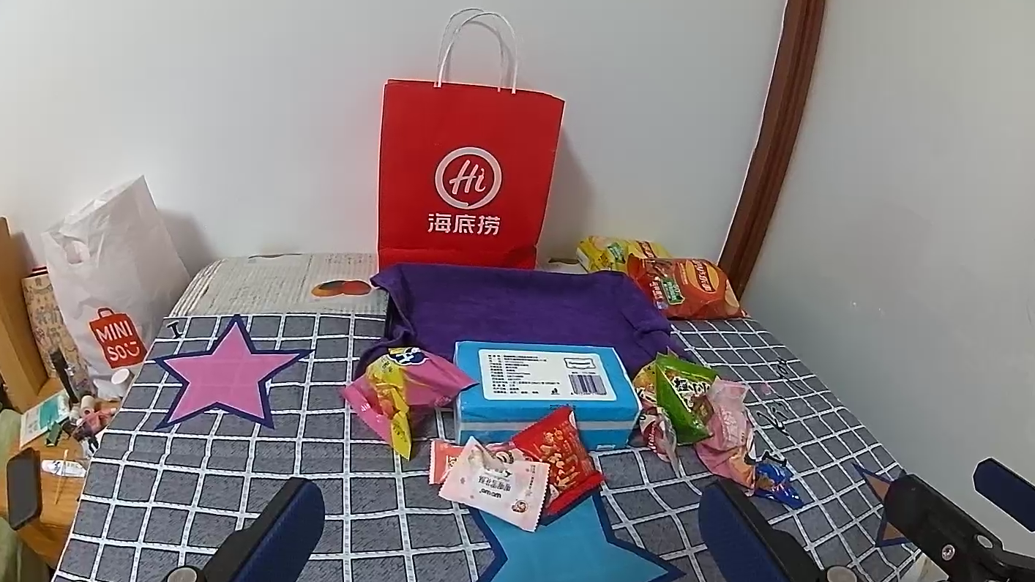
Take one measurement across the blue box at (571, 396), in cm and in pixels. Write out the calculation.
True size ≈ 15.3 cm
Edge pixels: (461, 392), (637, 399)
Size in pixels = sqrt((637 - 461)^2 + (399 - 392)^2) = 176 px
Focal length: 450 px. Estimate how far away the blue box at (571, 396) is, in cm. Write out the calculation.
Depth = focal length * true size / size in pixels = 450 * 15.3 / 176 = 39.1 cm
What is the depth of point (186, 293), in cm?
51.1
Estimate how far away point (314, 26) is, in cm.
44.7
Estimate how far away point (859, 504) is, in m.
0.363
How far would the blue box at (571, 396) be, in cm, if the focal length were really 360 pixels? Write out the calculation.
Depth = focal length * true size / size in pixels = 360 * 15.3 / 176 = 31.3 cm
